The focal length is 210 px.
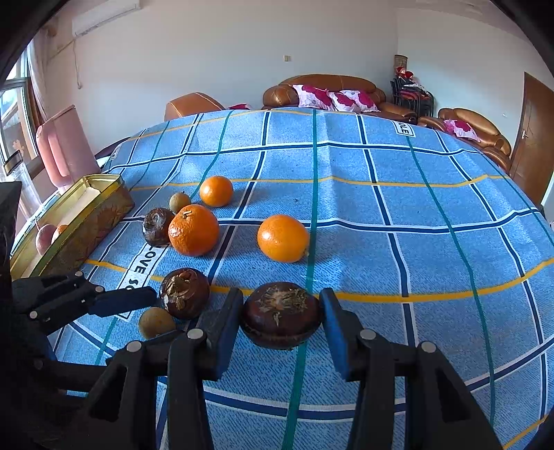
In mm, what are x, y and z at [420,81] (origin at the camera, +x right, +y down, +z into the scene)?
(2571, -2866, 2406)

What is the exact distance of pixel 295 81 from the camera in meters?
2.123

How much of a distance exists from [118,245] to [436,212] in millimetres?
372

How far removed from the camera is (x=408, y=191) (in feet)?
0.732

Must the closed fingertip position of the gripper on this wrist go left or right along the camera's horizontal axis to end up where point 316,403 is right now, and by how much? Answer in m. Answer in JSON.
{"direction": "right", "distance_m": 0.020}

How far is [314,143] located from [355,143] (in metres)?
0.062

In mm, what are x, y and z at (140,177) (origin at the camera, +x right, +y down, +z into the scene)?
(-262, -114, 326)

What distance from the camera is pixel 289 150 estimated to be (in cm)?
29.8

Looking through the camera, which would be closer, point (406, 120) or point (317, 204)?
point (317, 204)

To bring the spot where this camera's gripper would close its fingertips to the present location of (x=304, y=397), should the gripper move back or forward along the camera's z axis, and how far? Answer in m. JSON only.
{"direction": "back", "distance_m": 0.033}

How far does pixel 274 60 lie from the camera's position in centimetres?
198.4

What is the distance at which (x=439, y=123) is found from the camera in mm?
2027

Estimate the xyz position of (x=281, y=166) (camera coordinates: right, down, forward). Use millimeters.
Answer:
(3, -100, 283)

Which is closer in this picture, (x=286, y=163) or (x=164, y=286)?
(x=164, y=286)

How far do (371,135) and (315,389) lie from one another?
33.1cm

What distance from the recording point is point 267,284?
11.9 centimetres

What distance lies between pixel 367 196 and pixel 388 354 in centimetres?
19.7

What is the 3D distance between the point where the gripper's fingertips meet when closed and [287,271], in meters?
0.037

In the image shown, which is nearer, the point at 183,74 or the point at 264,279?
the point at 264,279

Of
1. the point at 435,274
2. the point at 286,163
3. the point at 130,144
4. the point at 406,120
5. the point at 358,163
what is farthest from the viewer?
the point at 406,120

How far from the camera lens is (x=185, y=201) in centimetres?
22.2

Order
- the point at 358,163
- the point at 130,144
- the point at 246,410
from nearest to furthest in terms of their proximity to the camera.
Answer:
the point at 246,410, the point at 358,163, the point at 130,144

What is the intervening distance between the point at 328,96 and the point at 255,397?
8.651 feet

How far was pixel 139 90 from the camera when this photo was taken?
150.5 centimetres

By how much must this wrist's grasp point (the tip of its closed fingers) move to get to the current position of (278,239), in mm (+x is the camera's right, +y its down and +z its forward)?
(-2, -36, 28)

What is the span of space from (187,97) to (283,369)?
1.578m

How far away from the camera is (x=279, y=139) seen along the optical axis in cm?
30.3
